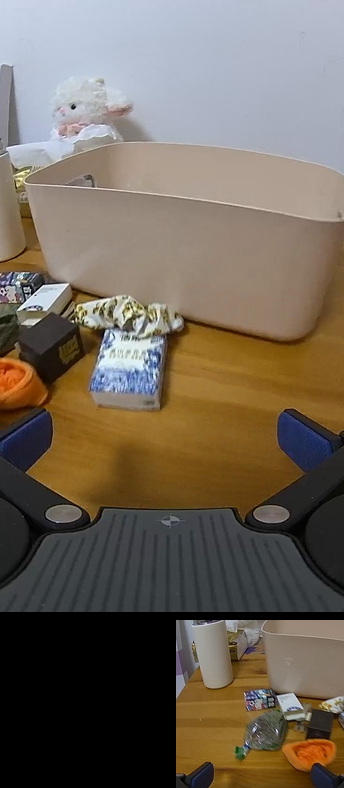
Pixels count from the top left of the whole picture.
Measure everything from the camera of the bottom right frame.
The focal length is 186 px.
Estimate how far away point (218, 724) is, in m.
0.279
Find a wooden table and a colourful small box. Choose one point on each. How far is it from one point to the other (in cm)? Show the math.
Wooden table: pixel (223, 712), depth ≈ 29.9 cm
Colourful small box: pixel (260, 699), depth ≈ 29.0 cm
Offset in the image plane ≈ 6.5 cm
Depth offset = 29.9 - 29.0 = 0.9 cm
Distance = √(offset in the image plane² + depth offset²) = √(6.5² + 0.9²) = 6.6 cm
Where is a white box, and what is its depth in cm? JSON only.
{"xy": [290, 705], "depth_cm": 26.9}
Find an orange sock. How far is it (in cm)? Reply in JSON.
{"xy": [310, 754], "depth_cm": 20.9}
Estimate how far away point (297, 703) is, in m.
0.273
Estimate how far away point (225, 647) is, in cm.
31.7
